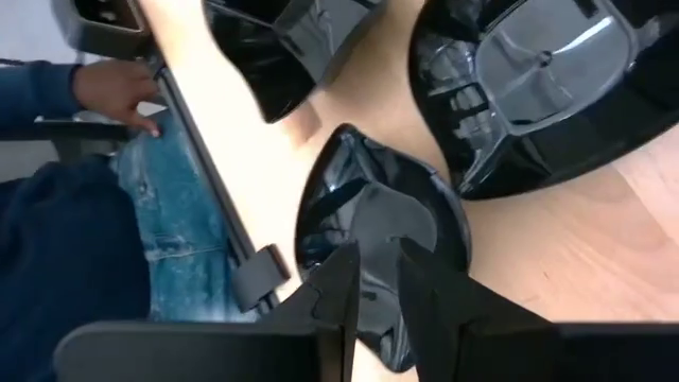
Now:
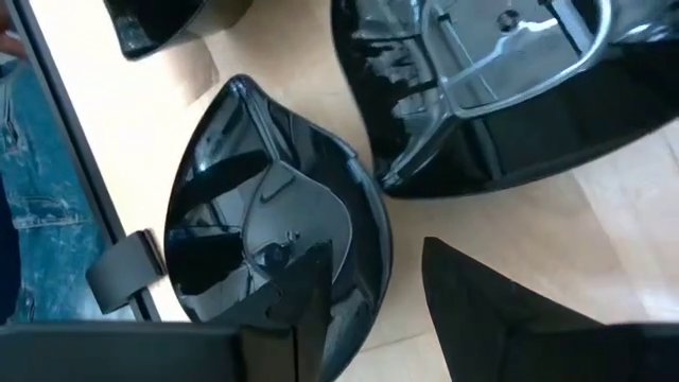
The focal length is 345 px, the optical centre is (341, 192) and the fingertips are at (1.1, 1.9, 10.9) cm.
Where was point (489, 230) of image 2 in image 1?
[551, 220]
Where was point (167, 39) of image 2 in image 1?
[294, 106]
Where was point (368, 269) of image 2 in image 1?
[450, 258]
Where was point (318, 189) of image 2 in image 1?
[407, 200]
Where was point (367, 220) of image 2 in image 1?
[449, 220]
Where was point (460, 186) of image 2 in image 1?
[520, 186]
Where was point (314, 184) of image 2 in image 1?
[403, 196]
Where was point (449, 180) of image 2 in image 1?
[510, 183]
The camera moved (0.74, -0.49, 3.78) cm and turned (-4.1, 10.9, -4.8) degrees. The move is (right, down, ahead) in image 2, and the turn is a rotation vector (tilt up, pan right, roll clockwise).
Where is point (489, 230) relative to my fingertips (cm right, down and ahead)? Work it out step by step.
Same point in image 1: (551, 220)
Lens distortion: small
Corrected for the turn = (551, 220) rotated by (4.1, -10.9, 4.8) degrees = (467, 207)
Disparity in y = 207 − 230 = -23 px
Pixels from centre = 207 − 192 = 15 px
Depth = (focal length × move down − pixels from centre × move ahead) / disparity = (345 × (-0.49) − 15 × 3.78) / (-23) = (-169.05 − 56.7) / (-23) = -225.75 / (-23) = 9.8 cm
Right of the camera = (x − centre x) × depth / focal length = (489 − 341) × 9.8 / 345 = 4.2 cm
Down from the camera = (y − centre y) × depth / focal length = (230 − 192) × 9.8 / 345 = 1.1 cm
From the fingertips = (right, down, depth) − fingertips = (4.2, 1.1, 9.8) − (1.1, 1.9, 10.9) = (3.1, -0.8, -1.1) cm
Between the fingers? maybe
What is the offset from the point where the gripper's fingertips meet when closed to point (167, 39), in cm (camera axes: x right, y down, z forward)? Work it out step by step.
Same point in image 1: (294, 106)
Lens distortion: small
Corrected for the turn = (294, 106) rotated by (4.1, -10.9, 4.8) degrees = (232, 68)
Disparity in x = 232 − 167 = 65 px
Pixels from centre = 232 − 341 = -109 px
Depth = (focal length × move right − pixels from centre × move ahead) / disparity = (345 × 0.74 − (-109) × 3.78) / 65 = (255.3 − (-412.02)) / 65 = 667.32 / 65 = 10.3 cm
Right of the camera = (x − centre x) × depth / focal length = (167 − 341) × 10.3 / 345 = -5.2 cm
Down from the camera = (y − centre y) × depth / focal length = (39 − 192) × 10.3 / 345 = -4.6 cm
From the fingertips = (right, down, depth) − fingertips = (-5.2, -4.6, 10.3) − (1.1, 1.9, 10.9) = (-6.3, -6.5, -0.6) cm
Between the fingers? no
